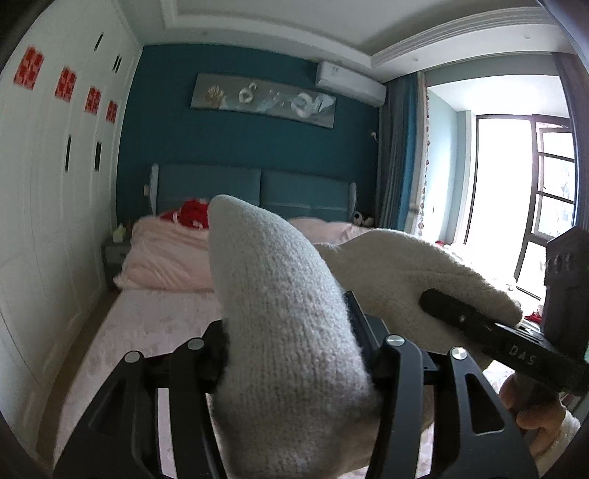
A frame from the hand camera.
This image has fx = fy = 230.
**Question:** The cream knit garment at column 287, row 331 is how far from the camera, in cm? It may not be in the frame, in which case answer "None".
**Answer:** 8 cm

